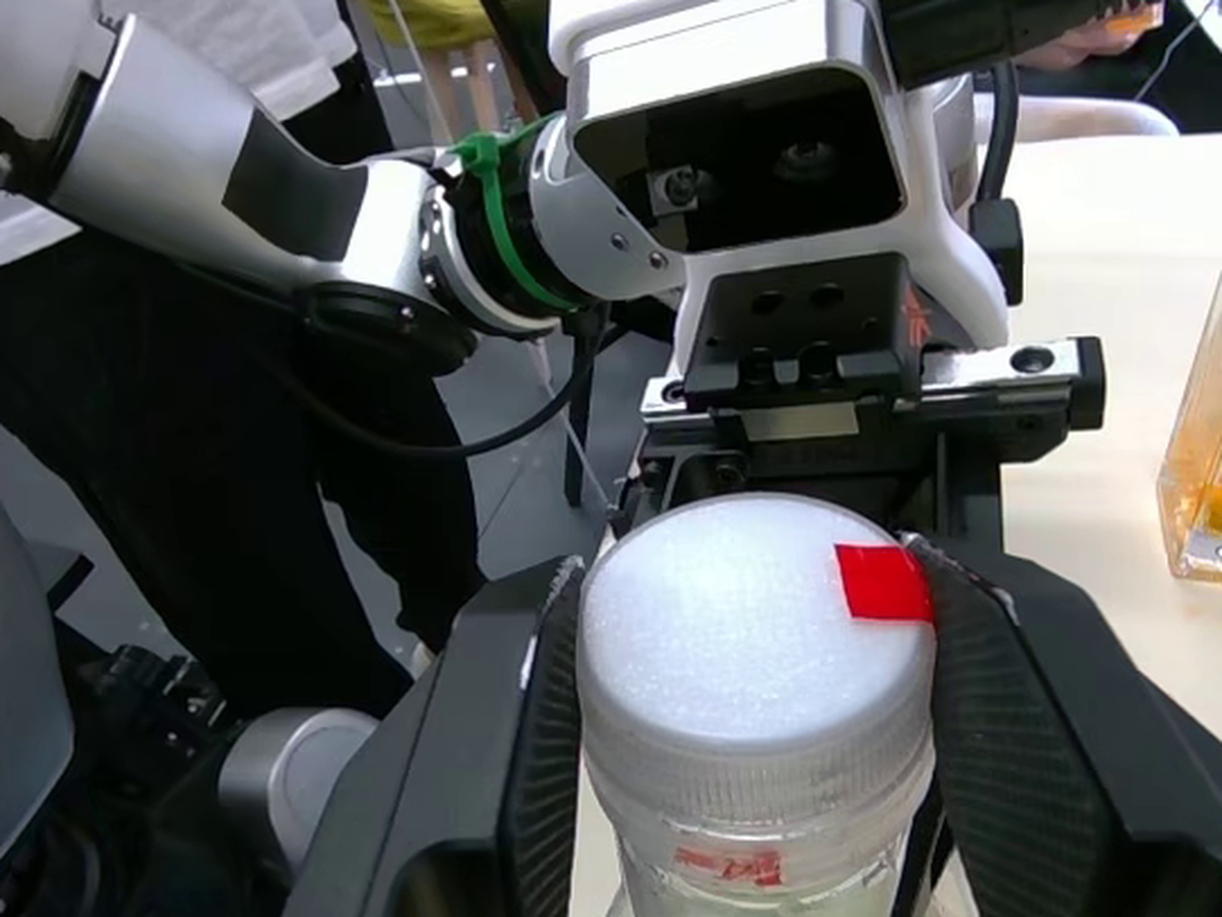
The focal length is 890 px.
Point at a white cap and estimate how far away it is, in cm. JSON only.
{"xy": [755, 653], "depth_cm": 8.6}
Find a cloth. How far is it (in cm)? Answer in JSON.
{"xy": [272, 30], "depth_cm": 58.8}
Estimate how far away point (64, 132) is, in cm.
24.8
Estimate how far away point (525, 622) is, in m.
0.079
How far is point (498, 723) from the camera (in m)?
0.066
